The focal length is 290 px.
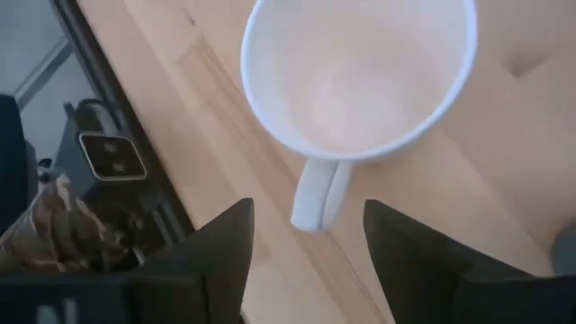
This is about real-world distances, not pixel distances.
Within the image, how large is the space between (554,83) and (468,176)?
0.216 feet

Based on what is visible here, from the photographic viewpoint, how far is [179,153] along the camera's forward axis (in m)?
0.24

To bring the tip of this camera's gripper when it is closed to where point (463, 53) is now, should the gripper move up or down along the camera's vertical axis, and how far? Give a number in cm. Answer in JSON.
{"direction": "up", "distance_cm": 5.4}

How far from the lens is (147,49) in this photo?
0.863 ft

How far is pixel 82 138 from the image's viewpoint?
211 mm

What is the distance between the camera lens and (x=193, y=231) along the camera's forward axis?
23.8 cm

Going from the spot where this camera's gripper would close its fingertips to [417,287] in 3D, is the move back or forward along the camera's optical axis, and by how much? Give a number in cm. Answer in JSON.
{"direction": "back", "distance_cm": 3.9}

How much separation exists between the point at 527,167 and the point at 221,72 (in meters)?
0.21

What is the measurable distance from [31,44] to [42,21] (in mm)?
32

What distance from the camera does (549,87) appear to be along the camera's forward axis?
158 mm

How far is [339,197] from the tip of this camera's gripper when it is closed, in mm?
20

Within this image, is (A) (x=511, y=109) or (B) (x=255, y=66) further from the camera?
(A) (x=511, y=109)

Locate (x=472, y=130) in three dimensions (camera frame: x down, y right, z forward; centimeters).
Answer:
(-1.9, 10.8, 17.0)

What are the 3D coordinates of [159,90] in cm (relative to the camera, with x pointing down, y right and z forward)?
(-6.4, -11.3, 25.6)

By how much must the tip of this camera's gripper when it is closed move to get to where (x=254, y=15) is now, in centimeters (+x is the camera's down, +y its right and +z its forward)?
(-8.2, -2.5, 1.5)

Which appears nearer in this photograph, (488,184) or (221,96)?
(488,184)

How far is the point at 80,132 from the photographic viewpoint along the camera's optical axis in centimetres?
21.4

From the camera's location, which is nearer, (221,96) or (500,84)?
(500,84)

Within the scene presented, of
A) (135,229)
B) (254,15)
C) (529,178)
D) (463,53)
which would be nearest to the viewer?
(463,53)

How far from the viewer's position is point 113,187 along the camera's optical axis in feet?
0.70

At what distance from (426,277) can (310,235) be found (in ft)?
0.45

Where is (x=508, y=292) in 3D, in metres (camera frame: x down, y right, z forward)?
(0.020, 0.034, 0.045)

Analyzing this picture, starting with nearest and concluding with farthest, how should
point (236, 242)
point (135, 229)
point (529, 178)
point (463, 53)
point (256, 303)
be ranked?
point (236, 242), point (463, 53), point (529, 178), point (256, 303), point (135, 229)

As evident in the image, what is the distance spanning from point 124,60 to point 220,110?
12.2 centimetres

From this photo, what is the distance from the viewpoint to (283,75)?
14.5 centimetres

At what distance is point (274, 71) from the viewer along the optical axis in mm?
140
